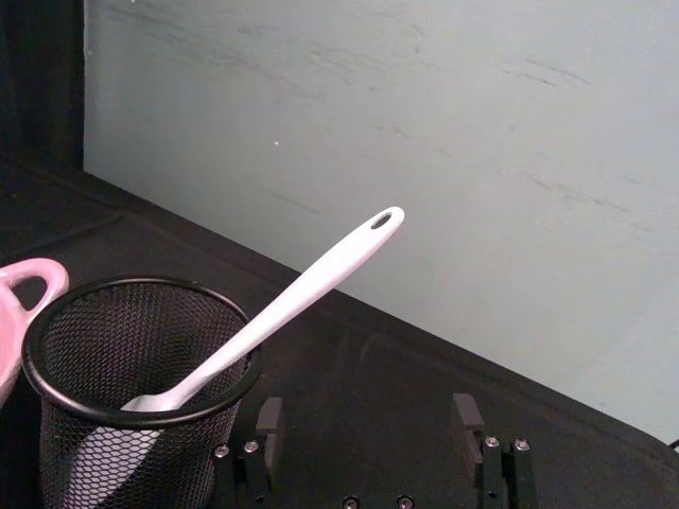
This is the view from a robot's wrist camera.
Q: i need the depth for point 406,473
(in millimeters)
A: 279 mm.
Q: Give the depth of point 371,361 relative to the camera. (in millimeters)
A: 359 mm.
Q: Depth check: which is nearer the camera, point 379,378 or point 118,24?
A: Point 379,378.
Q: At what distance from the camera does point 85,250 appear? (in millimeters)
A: 370 mm.
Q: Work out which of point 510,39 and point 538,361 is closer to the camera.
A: Point 510,39.
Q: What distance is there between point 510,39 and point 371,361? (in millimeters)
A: 494 mm.
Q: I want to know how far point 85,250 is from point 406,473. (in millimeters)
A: 324 mm.
